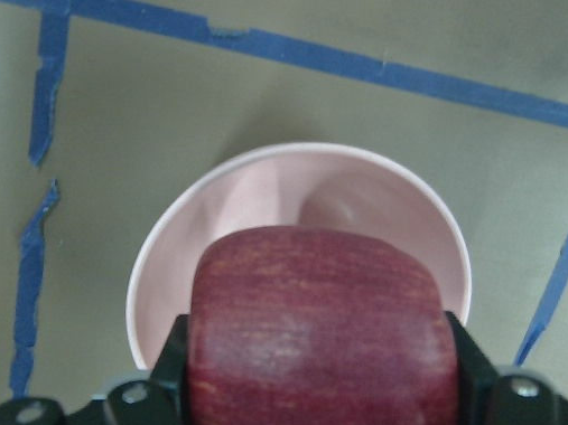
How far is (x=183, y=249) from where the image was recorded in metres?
0.205

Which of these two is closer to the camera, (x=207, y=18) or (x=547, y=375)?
(x=207, y=18)

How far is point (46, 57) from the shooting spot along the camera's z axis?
0.632ft

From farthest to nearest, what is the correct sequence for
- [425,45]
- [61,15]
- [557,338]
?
[557,338], [425,45], [61,15]

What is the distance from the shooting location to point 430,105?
0.714ft

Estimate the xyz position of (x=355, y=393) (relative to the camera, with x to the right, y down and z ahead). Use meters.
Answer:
(0.016, 0.041, 0.118)

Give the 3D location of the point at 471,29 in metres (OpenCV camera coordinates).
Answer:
(0.074, -0.073, 0.209)

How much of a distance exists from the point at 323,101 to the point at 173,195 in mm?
72

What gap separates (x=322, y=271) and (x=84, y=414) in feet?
0.204

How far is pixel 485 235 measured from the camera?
0.793ft

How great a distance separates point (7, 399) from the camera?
23.9 cm

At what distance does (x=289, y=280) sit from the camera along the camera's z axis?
5.07 inches

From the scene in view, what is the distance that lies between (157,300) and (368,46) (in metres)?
0.128

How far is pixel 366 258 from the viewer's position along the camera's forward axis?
137 mm

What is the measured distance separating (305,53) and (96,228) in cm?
11.1

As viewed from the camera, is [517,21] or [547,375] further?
[547,375]

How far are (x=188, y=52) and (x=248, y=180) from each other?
54mm

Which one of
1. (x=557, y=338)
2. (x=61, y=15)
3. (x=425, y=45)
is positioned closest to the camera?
(x=61, y=15)

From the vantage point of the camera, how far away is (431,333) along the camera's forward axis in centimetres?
12.7

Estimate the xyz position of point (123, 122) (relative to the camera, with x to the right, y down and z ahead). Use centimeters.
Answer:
(-6.3, -3.5, 20.4)

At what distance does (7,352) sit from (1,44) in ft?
0.435

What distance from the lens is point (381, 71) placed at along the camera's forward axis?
21.0 centimetres

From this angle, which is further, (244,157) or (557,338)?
(557,338)
